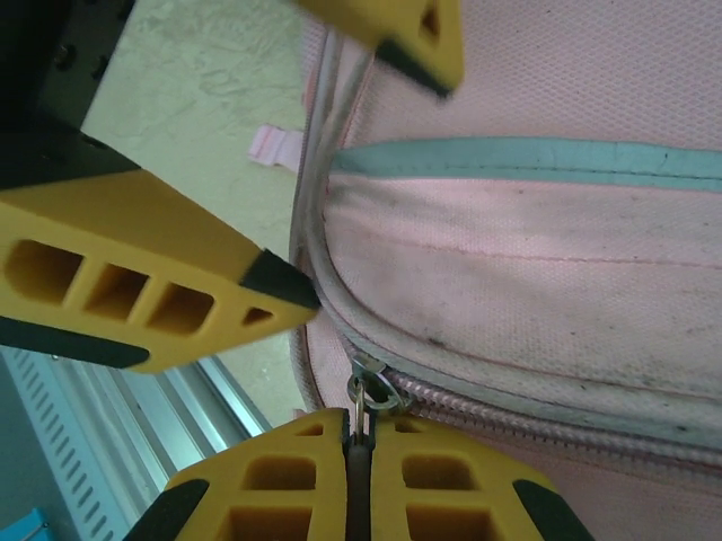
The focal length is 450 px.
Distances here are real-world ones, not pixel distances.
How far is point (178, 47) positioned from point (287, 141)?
0.506 feet

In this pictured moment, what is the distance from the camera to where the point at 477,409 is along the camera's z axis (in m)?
0.07

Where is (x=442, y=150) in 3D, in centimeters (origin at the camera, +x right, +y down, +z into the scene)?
(1.9, -2.7, 10.2)

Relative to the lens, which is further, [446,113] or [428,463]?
[446,113]

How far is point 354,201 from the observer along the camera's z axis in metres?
0.11

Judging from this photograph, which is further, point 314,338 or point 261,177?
point 261,177

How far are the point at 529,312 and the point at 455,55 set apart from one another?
5.1 centimetres

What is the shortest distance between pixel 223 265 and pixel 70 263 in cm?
2.8

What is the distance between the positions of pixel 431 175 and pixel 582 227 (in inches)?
1.33

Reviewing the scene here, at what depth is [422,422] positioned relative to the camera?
0.269 ft

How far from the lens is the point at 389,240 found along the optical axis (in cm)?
9.7

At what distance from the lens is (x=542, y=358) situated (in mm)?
74

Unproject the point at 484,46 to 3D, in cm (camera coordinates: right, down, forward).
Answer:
(3.3, -5.8, 11.6)

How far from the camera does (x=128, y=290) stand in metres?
0.09

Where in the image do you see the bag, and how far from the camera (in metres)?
(542,283), 0.084 metres

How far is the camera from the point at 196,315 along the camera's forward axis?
93 millimetres

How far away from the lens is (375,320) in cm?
8.4

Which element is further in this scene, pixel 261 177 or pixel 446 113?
pixel 261 177
